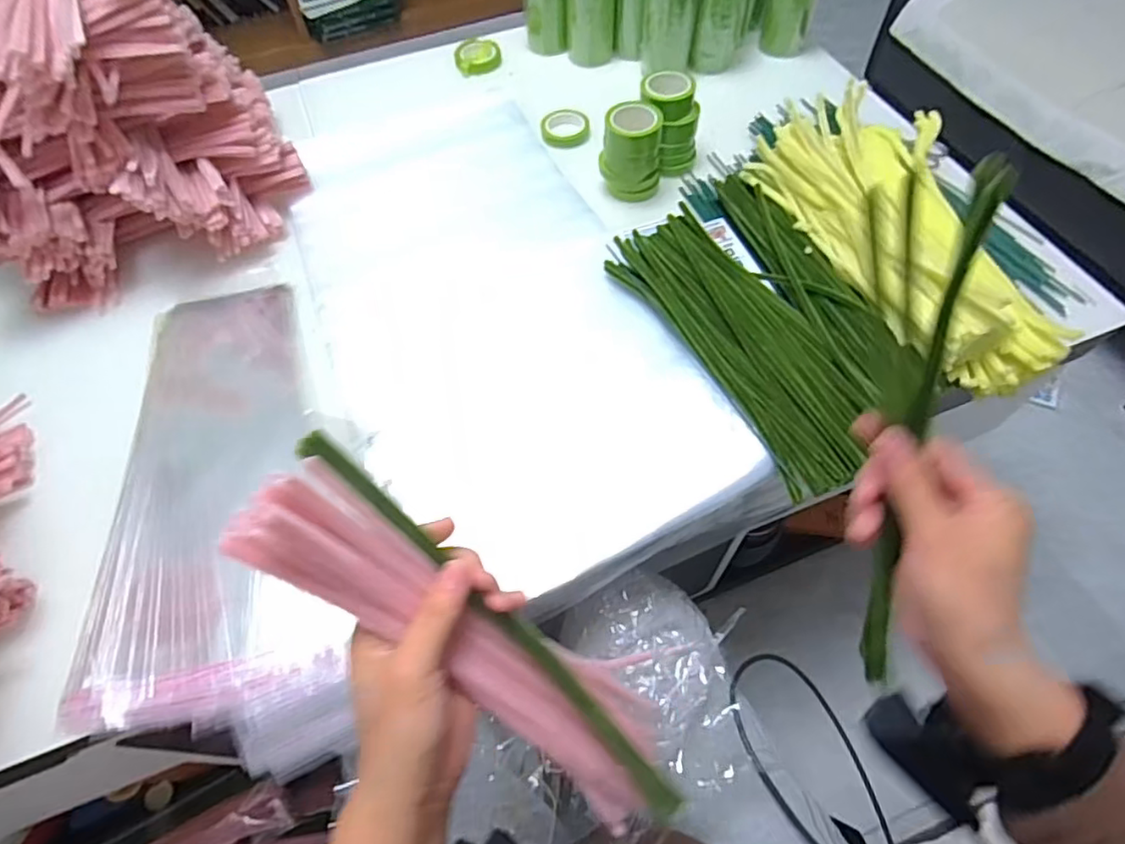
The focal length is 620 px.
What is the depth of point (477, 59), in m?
0.845
